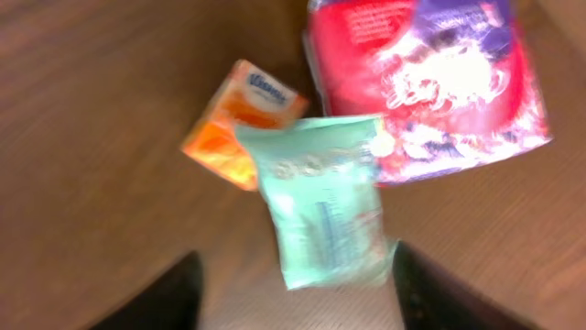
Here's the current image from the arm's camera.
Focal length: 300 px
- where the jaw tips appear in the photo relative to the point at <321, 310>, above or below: above
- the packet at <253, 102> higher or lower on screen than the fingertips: higher
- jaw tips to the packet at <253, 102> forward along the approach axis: 125 mm
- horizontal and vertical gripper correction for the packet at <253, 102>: 26 mm left / 26 mm up
